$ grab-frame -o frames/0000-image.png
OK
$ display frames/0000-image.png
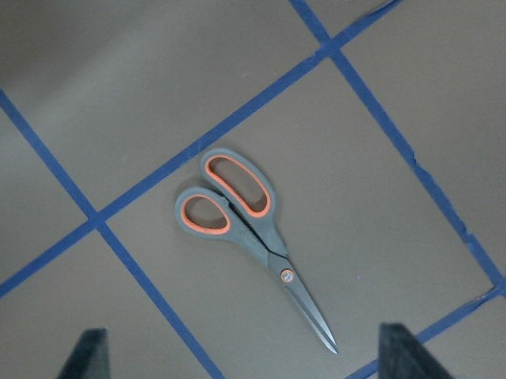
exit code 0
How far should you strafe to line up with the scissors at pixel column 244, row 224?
1.6 centimeters to the right
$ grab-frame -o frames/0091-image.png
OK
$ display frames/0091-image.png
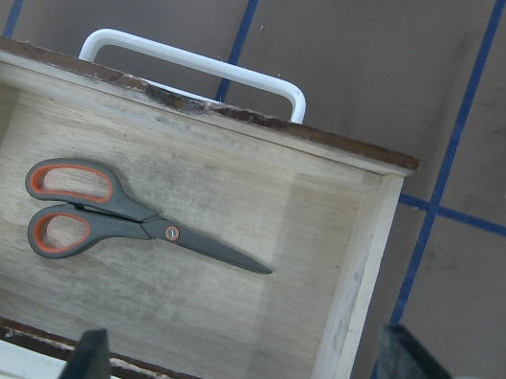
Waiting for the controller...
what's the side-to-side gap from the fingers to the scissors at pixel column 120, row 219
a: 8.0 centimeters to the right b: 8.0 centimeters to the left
b
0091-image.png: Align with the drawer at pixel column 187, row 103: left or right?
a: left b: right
a
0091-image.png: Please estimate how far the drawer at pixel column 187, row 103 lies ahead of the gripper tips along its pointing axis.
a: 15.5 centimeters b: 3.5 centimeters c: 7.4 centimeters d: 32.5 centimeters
a
